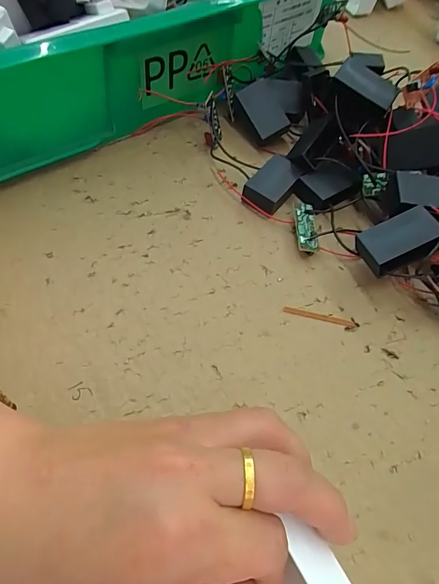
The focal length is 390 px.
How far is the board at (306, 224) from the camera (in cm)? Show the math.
Endpoints: (302, 202), (309, 253)
Physical size ~ 3.8 cm
Size in the image = sqrt((309 - 302)**2 + (253 - 202)**2) = 51 px
Distance from the camera = focal length * physical size / size in the image = 390 * 3.8 / 51 = 29.1 cm
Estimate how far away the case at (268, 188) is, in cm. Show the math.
Endpoints: (290, 160), (254, 204)
Physical size ~ 4.5 cm
Size in the image = sqrt((290 - 254)**2 + (204 - 160)**2) = 57 px
Distance from the camera = focal length * physical size / size in the image = 390 * 4.5 / 57 = 30.8 cm
